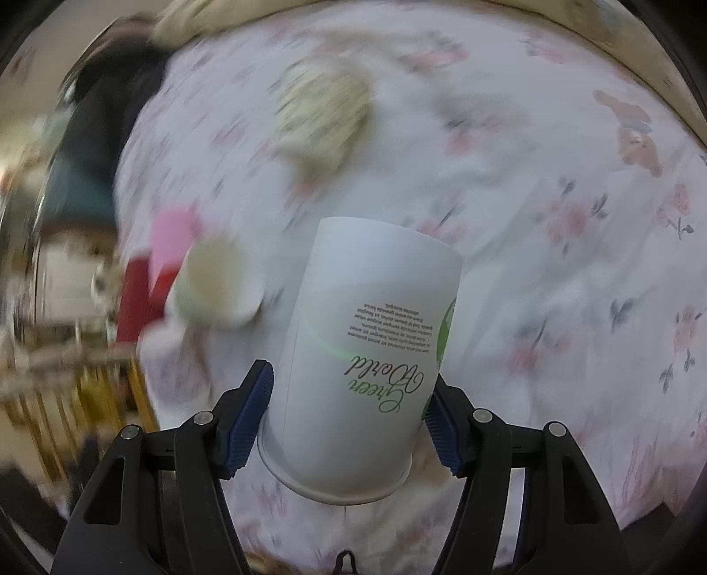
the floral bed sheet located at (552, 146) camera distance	113 millimeters
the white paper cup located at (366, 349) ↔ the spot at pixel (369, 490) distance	53 millimeters
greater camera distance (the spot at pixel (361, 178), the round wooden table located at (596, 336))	no round wooden table visible
